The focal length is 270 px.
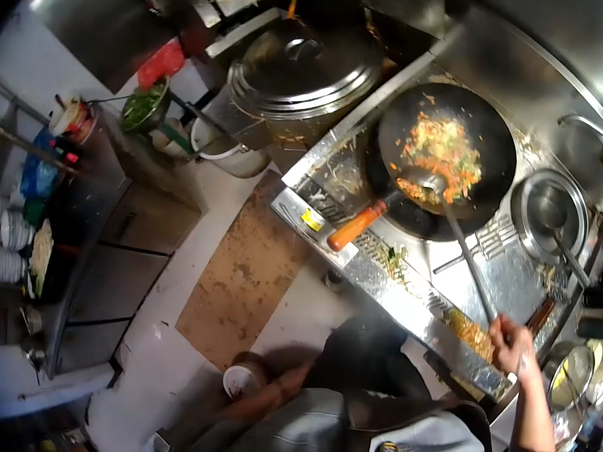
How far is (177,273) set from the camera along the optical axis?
67.13 inches

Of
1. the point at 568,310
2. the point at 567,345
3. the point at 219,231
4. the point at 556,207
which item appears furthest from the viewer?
the point at 219,231

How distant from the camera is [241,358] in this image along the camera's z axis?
1.523m

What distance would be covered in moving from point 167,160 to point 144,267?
76.3 cm

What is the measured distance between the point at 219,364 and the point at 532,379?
1.763 metres

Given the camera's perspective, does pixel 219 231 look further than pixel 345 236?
Yes

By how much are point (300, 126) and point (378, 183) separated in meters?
0.350

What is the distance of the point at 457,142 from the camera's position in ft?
2.051

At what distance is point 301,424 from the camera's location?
22.3cm

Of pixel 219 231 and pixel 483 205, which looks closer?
pixel 483 205

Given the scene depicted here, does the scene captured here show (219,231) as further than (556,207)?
Yes

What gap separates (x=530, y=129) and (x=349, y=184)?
2.259 feet

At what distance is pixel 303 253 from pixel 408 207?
3.374 ft

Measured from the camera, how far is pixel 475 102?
0.569m

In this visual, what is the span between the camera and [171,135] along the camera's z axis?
1555mm

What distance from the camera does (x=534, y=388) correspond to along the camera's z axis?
228mm

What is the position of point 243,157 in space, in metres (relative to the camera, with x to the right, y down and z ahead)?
(-0.371, -0.413, 1.592)

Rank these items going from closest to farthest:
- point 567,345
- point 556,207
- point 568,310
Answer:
1. point 567,345
2. point 568,310
3. point 556,207

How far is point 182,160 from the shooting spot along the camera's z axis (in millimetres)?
1764

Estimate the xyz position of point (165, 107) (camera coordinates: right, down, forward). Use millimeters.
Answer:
(-885, -716, 1398)

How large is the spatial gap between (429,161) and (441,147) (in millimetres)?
57

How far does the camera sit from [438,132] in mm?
624

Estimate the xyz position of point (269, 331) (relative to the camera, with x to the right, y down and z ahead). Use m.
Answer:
(-0.212, 0.622, 1.501)
